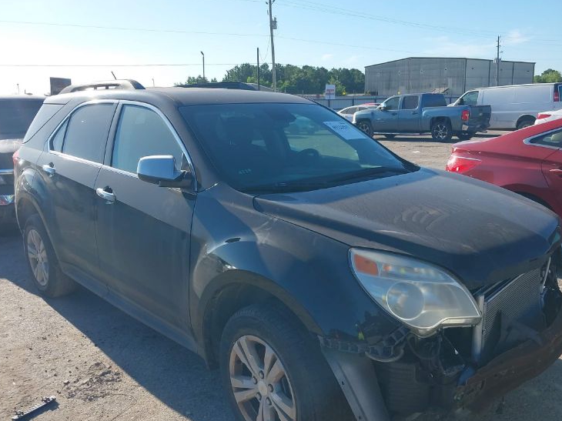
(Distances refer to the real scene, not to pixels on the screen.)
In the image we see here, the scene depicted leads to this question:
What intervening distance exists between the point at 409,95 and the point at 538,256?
20.8 meters

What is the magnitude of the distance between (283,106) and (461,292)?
2.20 meters

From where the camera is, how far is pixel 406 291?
2.32 metres

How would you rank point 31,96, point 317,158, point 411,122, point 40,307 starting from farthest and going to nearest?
1. point 411,122
2. point 31,96
3. point 40,307
4. point 317,158

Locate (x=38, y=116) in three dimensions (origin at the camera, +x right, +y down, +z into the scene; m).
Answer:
(-2.31, -0.89, 5.26)

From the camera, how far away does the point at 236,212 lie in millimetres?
2883

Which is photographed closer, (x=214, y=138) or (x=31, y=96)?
(x=214, y=138)

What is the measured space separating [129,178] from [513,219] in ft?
7.83

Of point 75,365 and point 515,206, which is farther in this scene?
point 75,365

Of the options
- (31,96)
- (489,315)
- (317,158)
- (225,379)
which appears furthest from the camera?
(31,96)

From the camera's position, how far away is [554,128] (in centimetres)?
531

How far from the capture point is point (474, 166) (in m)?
5.66

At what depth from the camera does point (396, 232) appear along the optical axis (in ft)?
8.25

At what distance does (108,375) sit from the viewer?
3686 millimetres

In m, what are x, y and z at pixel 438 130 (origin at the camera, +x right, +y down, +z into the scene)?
(6.21, -3.16, 21.56)

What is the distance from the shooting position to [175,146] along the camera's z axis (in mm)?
3418

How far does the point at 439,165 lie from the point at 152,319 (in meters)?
11.1

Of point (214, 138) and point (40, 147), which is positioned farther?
point (40, 147)

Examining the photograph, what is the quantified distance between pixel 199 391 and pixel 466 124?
1938 centimetres

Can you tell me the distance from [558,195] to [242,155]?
326cm

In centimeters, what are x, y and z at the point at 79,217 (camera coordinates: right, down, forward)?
(-151, 5, 414)

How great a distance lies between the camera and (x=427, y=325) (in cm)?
226

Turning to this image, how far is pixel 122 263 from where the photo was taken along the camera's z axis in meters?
3.66
